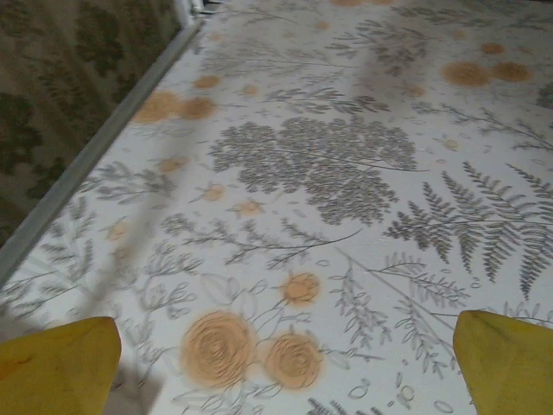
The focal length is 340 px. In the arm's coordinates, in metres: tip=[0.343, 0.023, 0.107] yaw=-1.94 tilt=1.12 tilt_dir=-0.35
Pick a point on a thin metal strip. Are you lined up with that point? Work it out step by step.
Thin metal strip: at (35, 224)
Spot straight below the gripper: (293, 391)
Gap right in the image ≈ -0.219 m
Gap up in the image ≈ 0.137 m
Image right, in the arm's axes = (cos(yaw), sin(yaw)) = (cos(-1.94), sin(-1.94)) = (-0.361, -0.933)
Image up, in the arm's axes = (-sin(yaw), cos(yaw)) = (0.933, -0.361)
Move = gap right × image right + gap up × image up = -0.219 × (-0.361, -0.933) + 0.137 × (0.933, -0.361) = (0.207, 0.155) m
Goal = tip + move = (0.343, 0.023) + (0.207, 0.155) = (0.550, 0.178) m
Length of the move = √(0.207² + 0.155²) = 0.259 m
Lined up (within 0.02 m)? 0.259 ≥ 0.02, so no
